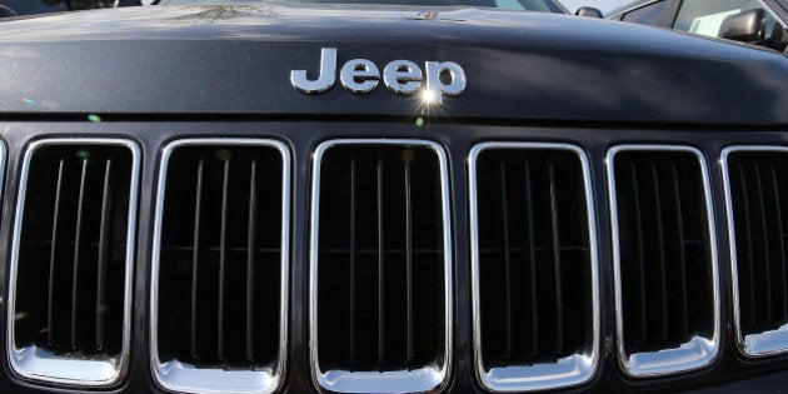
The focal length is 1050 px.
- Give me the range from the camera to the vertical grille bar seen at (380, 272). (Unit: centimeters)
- Roughly 89.7 cm from the viewpoint.
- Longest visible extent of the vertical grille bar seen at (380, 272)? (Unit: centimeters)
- Around 18.0 cm long.
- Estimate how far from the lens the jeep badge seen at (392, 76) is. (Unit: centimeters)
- Around 91.9 cm.
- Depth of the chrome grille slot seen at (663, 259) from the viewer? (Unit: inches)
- Around 37.3 in.
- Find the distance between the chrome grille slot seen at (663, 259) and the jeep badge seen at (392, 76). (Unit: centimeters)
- About 29.4 cm, straight-line.
